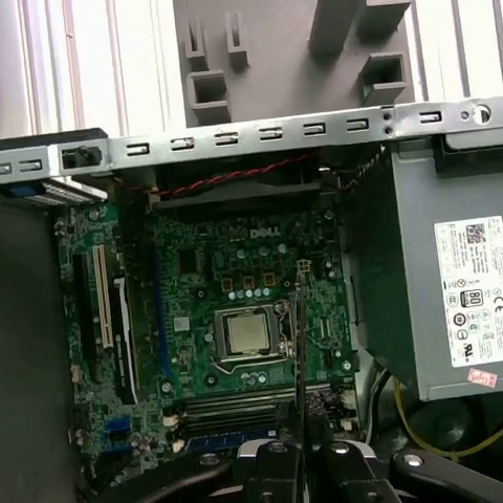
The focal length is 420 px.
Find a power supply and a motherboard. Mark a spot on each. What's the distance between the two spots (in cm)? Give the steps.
Power supply: at (443, 284), depth ≈ 22.1 cm
Motherboard: at (193, 272), depth ≈ 35.9 cm
Gap in the image plane ≈ 16.0 cm
Depth gap = 35.9 - 22.1 = 13.8 cm
Distance = √(gap in the image plane² + depth gap²) = √(16.0² + 13.8²) = 21.1 cm
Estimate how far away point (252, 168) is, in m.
0.22
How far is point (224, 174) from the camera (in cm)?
21.5
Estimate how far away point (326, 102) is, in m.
0.38
